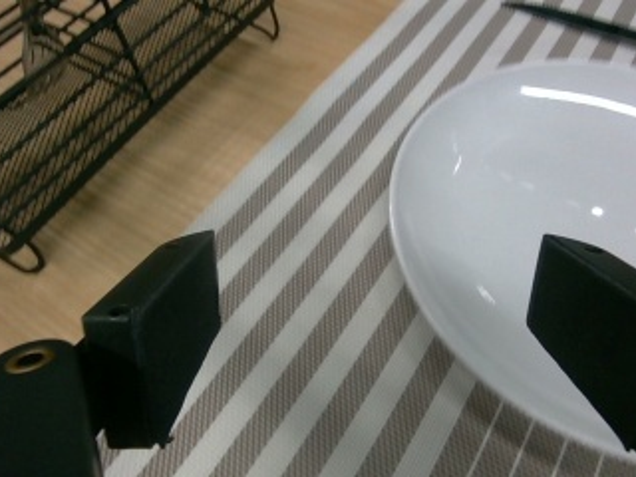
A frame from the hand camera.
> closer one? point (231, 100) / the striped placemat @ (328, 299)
The striped placemat @ (328, 299)
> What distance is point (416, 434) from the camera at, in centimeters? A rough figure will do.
16 centimeters
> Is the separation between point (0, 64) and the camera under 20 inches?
Yes
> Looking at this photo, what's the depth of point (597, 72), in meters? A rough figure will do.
0.23 meters
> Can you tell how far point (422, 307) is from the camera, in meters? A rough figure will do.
0.17 meters
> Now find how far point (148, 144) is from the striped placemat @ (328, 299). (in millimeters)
141 millimeters
